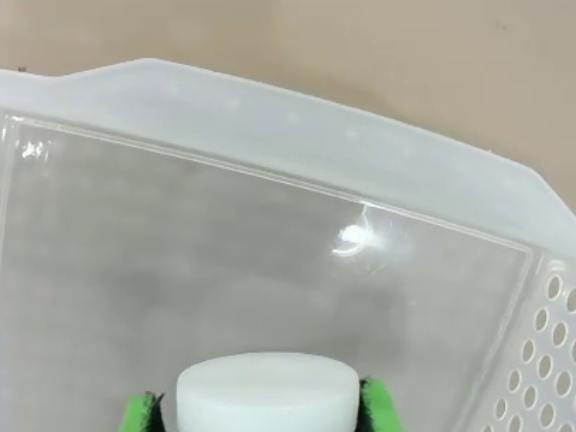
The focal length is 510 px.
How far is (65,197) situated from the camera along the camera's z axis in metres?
0.15

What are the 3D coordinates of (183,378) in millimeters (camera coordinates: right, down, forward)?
(-28, 43, 129)

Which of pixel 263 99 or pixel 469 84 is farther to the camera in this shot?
pixel 469 84

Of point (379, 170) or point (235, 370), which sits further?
point (235, 370)

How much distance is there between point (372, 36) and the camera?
15.3cm

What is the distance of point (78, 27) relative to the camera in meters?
0.15

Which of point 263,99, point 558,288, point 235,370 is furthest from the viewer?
point 558,288

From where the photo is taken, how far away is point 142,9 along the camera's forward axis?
0.479ft

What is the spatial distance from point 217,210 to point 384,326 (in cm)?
6.8

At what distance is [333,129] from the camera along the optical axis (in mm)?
79

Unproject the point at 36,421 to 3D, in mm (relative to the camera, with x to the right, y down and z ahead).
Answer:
(-97, 78, 169)

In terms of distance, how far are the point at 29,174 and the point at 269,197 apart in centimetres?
7.8

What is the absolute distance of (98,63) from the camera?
0.15 metres

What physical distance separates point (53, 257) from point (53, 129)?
0.139 feet

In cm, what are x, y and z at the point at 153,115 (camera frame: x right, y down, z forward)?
(-2.2, -1.7, 8.1)

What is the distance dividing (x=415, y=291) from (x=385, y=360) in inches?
1.06

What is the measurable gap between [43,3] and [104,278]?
0.09 m

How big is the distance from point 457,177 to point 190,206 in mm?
94

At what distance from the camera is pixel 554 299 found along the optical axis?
15.5 cm

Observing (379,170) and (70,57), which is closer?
(379,170)

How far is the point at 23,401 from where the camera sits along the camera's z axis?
16.7 cm

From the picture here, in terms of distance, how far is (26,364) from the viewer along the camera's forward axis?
6.45 inches

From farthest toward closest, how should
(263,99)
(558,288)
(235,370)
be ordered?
(558,288) > (235,370) > (263,99)
